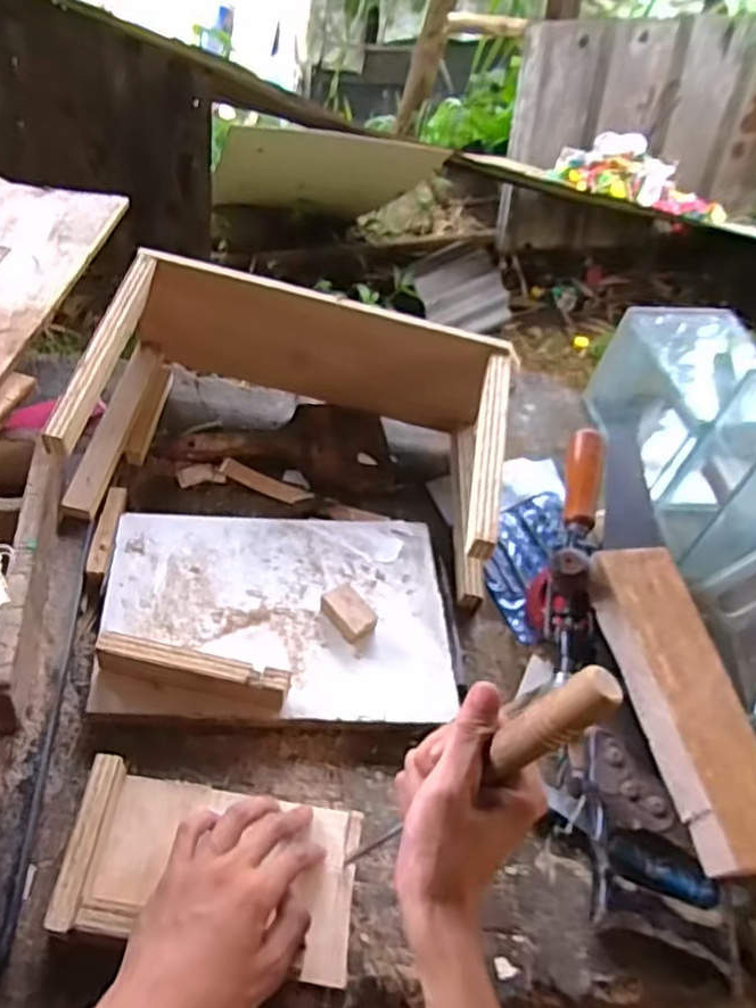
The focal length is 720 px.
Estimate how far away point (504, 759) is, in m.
0.412
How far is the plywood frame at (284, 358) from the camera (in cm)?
64.5
